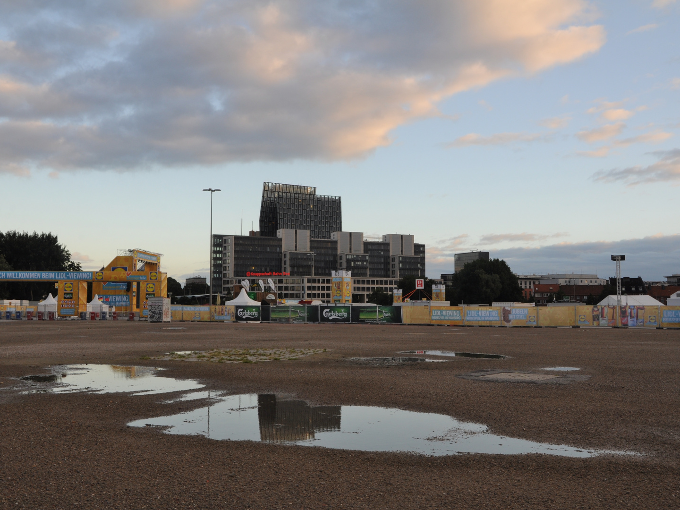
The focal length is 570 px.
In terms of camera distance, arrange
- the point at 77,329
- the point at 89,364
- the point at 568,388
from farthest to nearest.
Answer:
the point at 77,329
the point at 89,364
the point at 568,388

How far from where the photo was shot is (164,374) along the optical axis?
14.7 meters

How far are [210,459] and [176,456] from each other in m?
0.44

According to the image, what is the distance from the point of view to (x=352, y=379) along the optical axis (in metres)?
13.9

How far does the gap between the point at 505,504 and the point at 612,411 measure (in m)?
5.53

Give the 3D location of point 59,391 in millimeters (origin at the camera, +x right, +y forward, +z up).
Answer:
(-5820, 11747, -2843)

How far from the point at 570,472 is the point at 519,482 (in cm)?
74

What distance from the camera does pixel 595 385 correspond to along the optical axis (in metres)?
12.9

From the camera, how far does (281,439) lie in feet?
25.0

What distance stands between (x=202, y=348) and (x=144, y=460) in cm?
1701

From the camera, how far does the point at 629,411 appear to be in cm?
983

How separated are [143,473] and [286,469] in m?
1.52

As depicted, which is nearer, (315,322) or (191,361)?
(191,361)

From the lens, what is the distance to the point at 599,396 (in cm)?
1133

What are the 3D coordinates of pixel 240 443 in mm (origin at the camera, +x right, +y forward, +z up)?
(-1306, 7442, -2462)

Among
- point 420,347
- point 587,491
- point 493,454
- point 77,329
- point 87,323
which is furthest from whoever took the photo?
point 87,323

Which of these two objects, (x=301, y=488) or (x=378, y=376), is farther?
(x=378, y=376)

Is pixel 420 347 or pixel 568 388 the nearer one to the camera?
pixel 568 388

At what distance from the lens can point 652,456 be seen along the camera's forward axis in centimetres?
688

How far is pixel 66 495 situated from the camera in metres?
5.35

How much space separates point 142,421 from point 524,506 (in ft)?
19.5

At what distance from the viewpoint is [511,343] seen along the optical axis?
1078 inches

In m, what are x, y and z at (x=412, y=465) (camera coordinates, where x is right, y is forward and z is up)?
(0.81, 6.46, -2.38)
